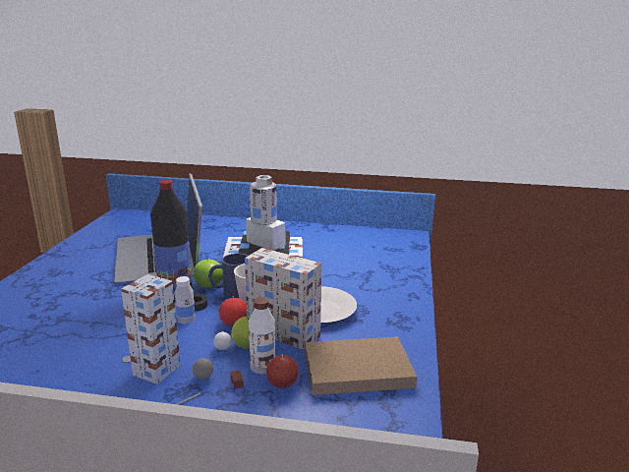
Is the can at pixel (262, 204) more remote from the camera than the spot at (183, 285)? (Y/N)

Y

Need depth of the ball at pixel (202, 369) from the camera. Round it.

110 cm

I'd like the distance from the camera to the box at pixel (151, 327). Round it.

106 cm

